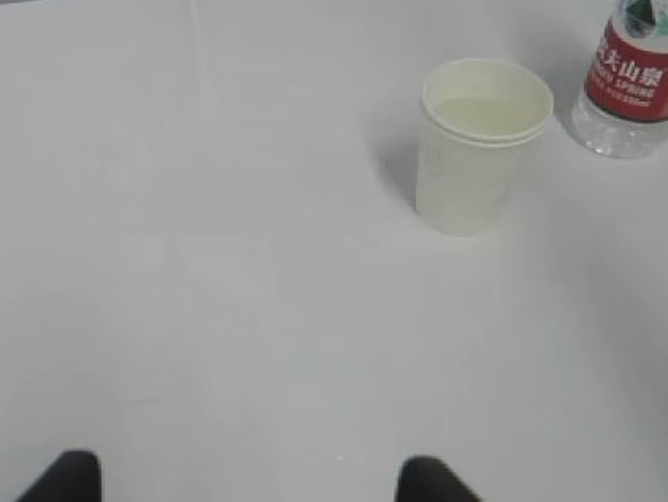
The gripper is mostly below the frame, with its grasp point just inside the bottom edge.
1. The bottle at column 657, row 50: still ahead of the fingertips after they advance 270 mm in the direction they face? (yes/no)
Yes.
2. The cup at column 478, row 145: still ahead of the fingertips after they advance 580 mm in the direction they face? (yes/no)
No.
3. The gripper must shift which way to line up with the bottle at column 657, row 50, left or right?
Right.
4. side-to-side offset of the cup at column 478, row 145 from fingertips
Right: 11.7 cm.
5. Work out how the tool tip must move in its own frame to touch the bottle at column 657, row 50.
Right: 23.5 cm, up: 4.3 cm and forward: 37.6 cm.
